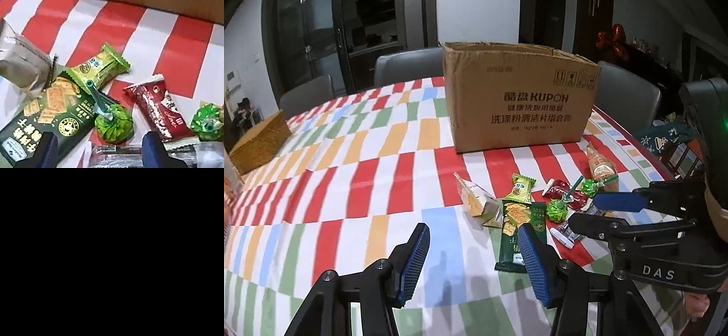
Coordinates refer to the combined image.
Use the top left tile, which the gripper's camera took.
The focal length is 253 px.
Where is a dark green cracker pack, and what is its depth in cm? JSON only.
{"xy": [47, 120], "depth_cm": 17.4}
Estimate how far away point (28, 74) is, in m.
0.185
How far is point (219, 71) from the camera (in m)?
0.196
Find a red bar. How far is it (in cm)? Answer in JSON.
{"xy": [157, 108], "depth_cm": 16.4}
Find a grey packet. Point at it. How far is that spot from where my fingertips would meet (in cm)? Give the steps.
Where the fingertips would meet: pixel (101, 140), depth ≈ 12.9 cm
Grey packet: pixel (18, 63), depth ≈ 17.9 cm
Forward = object depth - fingertip depth = 17.9 - 12.9 = 5.0 cm
Right of the fingertips ≈ -6.0 cm
Down from the fingertips ≈ -4.2 cm
Straight-line distance = √(forward² + right² + down²) = √(5.0² + (-6.0)² + (-4.2)²) = 8.9 cm
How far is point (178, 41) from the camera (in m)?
0.219
